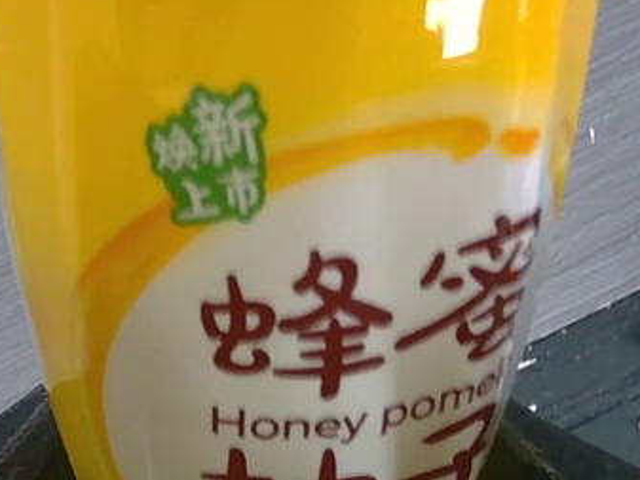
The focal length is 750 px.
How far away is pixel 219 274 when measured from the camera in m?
0.065

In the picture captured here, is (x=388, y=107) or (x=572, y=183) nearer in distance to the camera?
(x=388, y=107)

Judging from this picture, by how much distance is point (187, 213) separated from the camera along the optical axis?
6.2cm

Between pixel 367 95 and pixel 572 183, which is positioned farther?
pixel 572 183

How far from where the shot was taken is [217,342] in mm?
68

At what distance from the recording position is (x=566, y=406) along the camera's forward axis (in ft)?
1.454

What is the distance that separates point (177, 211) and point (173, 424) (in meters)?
0.023

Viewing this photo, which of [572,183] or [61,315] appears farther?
[572,183]

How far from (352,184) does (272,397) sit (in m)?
0.023

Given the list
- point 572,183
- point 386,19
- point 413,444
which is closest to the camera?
point 386,19

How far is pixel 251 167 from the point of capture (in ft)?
0.199

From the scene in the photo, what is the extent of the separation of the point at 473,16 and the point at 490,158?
1.2 cm

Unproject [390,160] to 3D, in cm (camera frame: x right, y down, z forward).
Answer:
(0.6, -0.6, 6.1)

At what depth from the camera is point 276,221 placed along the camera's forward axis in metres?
0.062

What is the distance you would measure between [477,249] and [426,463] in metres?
0.027

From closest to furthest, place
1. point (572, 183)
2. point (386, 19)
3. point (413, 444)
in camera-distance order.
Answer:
point (386, 19) < point (413, 444) < point (572, 183)

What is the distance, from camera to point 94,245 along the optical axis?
0.065 metres

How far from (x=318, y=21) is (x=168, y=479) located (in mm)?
49

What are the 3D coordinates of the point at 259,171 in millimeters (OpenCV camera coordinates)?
(-5, -5, 61)

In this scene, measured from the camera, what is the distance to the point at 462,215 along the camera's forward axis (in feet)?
0.215

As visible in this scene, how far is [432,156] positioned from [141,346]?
32 mm

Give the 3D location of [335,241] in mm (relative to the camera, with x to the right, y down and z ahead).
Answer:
(1, 0, 64)

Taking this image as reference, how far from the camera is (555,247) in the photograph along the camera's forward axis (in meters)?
0.432
